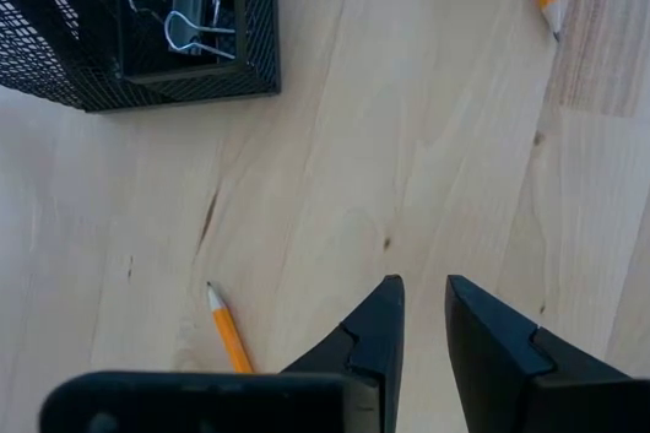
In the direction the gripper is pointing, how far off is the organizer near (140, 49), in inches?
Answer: About 3.1 in.
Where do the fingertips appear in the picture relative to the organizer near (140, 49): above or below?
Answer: Below.
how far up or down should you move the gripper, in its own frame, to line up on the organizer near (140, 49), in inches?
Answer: Up: 2.7 in.
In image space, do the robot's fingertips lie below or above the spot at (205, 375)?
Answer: Above.
